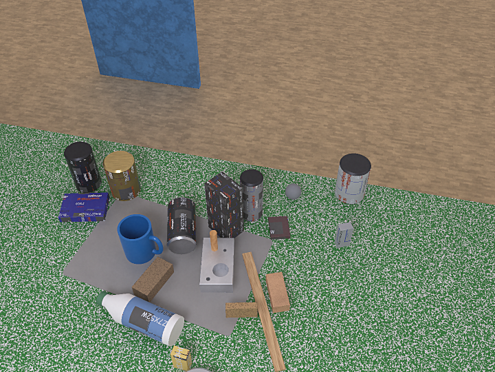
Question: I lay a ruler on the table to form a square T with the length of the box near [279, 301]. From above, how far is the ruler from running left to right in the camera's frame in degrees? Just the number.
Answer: 9

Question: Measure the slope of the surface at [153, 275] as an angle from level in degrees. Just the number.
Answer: 0

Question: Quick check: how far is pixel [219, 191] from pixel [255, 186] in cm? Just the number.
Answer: 9.2

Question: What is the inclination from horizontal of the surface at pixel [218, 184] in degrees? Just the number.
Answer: 0

